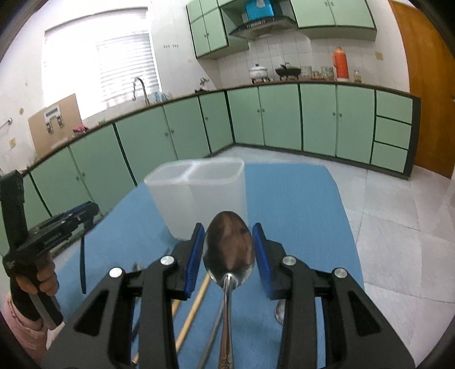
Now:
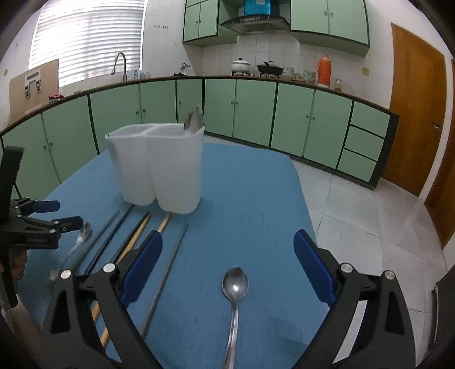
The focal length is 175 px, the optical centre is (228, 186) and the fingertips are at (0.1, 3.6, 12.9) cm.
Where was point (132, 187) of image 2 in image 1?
[179, 226]
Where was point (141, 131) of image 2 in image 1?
[181, 173]
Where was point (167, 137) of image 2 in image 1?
[210, 183]
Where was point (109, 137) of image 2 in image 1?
[149, 182]
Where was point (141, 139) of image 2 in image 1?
[184, 186]
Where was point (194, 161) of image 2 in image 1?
[239, 203]
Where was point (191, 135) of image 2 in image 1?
[234, 179]
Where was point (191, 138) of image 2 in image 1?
[234, 182]
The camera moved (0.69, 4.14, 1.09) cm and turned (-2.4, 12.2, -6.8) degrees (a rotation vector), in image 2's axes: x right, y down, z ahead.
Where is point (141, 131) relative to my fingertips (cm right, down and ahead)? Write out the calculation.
Match in image 1: (181, 173)
Lens distortion: too large to triangulate
Estimated depth: about 25.8 cm
Right of the camera: about -14.7 cm
Down from the camera: about -9.3 cm
From the fingertips = (right, down, depth) - fingertips = (-14.7, -9.3, 25.8) - (0.1, 3.6, 12.9) = (-14.8, -12.9, 12.9) cm
Between the fingers? no
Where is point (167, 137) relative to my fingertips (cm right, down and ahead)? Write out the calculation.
Match in image 1: (210, 183)
Lens distortion: too large to triangulate
Estimated depth: about 19.2 cm
Right of the camera: about -7.1 cm
Down from the camera: about -5.7 cm
From the fingertips = (right, down, depth) - fingertips = (-7.1, -5.7, 19.2) - (0.1, 3.6, 12.9) = (-7.2, -9.3, 6.3) cm
Between the fingers? no
